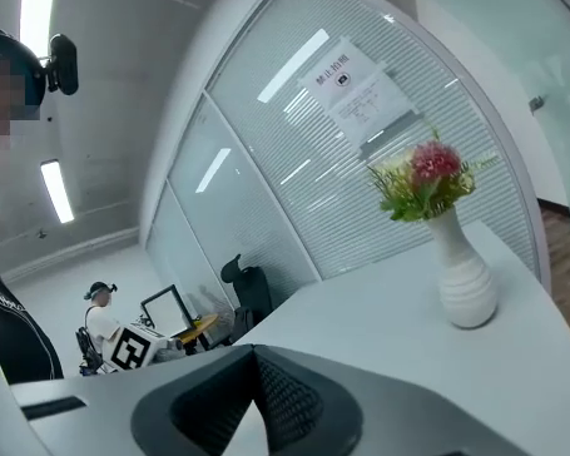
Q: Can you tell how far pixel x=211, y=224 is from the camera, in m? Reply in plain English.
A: In this image, the depth of pixel x=211, y=224 is roughly 1.682 meters.
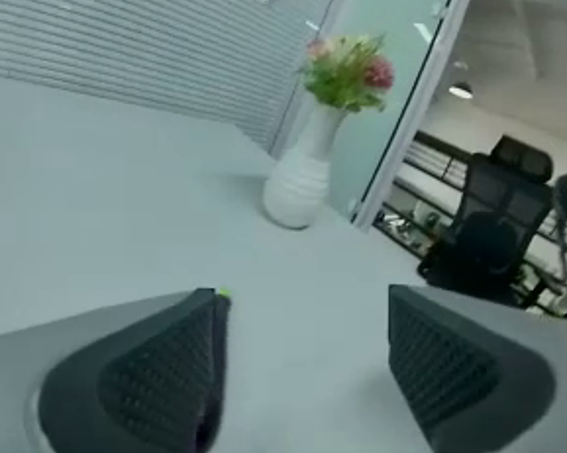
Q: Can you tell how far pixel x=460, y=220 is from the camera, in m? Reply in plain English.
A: In this image, the depth of pixel x=460, y=220 is roughly 1.430 meters.
